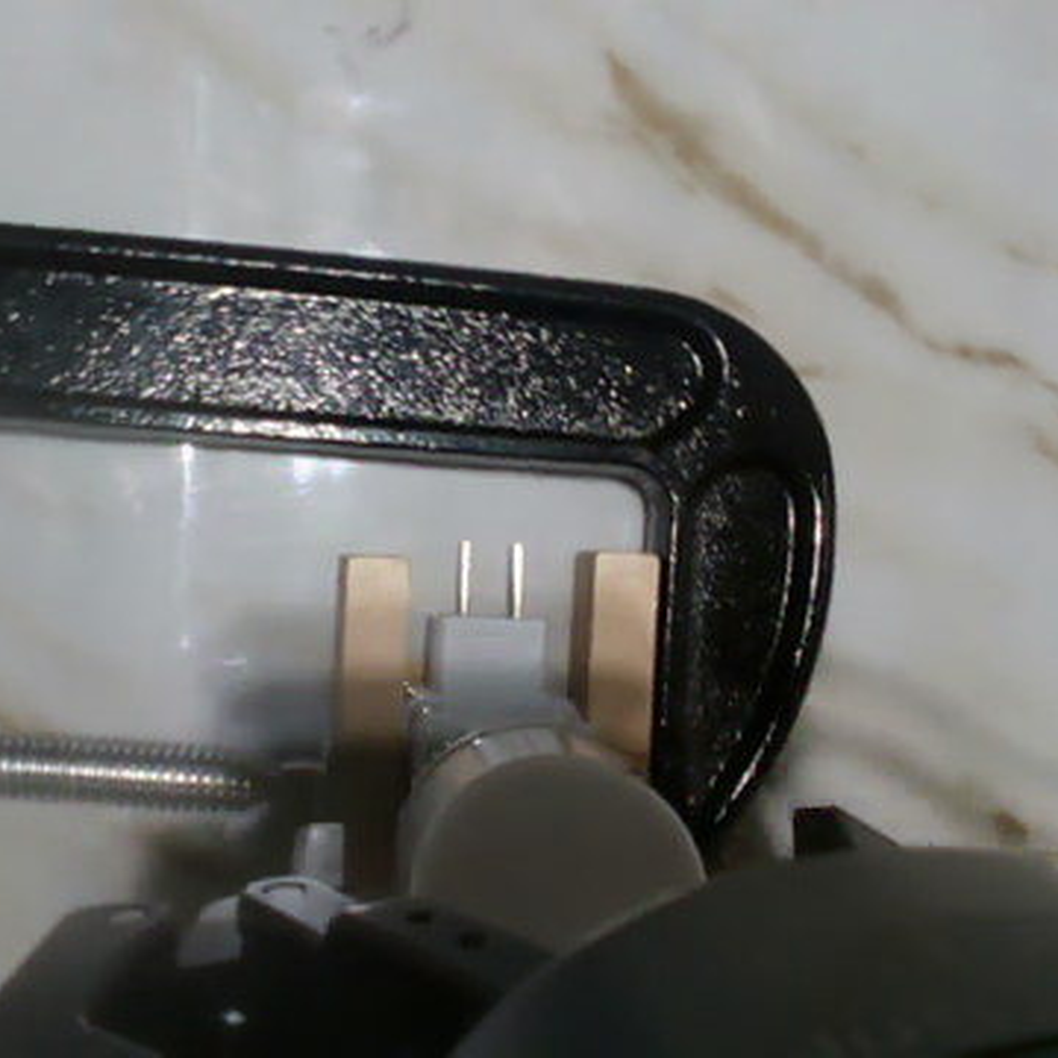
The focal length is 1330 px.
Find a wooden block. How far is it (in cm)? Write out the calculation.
Location: (621, 574)
Endpoints: (570, 657), (652, 661)
Size in the image = √((652 - 570)² + (661 - 657)²) = 82 px
Actual size ≈ 1.9 cm
Distance = focal length × actual size / size in the image = 1330 × 1.9 / 82 = 30.8 cm
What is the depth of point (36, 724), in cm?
31.9
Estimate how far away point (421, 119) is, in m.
0.324
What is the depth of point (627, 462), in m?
0.312
